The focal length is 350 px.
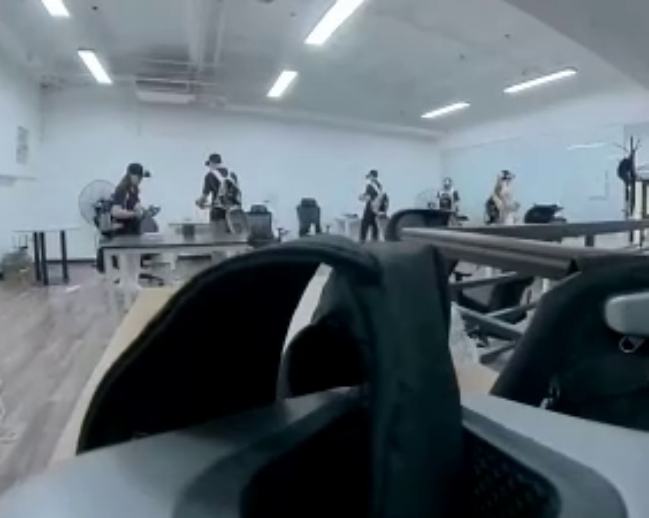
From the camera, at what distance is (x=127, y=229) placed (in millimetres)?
3924

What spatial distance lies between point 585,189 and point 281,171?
214.31 inches

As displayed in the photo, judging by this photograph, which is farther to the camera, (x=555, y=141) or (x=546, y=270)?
(x=555, y=141)

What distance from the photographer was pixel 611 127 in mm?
4114

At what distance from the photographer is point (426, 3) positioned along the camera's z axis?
3.668 m

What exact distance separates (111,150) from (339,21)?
15.143 ft

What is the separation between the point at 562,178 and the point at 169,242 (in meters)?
5.690

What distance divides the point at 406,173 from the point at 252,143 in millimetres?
3035

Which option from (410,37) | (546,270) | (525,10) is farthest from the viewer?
(410,37)

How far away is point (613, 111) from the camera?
4074 mm

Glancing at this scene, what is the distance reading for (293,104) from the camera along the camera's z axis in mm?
6048

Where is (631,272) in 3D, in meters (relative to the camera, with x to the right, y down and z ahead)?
(0.184, 0.014, 0.160)

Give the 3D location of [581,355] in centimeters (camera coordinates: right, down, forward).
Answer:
(15.4, 6.5, 17.6)

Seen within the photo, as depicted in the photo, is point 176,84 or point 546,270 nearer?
point 546,270

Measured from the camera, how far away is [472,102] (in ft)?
18.976

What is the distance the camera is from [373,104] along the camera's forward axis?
6113mm

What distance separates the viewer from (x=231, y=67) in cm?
570.1

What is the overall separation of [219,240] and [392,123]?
4.376 m

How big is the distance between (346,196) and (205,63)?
361.9 cm

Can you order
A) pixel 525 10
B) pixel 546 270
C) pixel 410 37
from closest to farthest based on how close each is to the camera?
1. pixel 546 270
2. pixel 525 10
3. pixel 410 37

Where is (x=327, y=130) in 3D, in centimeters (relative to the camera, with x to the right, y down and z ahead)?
(1.0, -254.0, 661.4)

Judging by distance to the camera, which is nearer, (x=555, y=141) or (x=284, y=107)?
(x=555, y=141)

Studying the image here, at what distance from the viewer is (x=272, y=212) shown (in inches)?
261.28
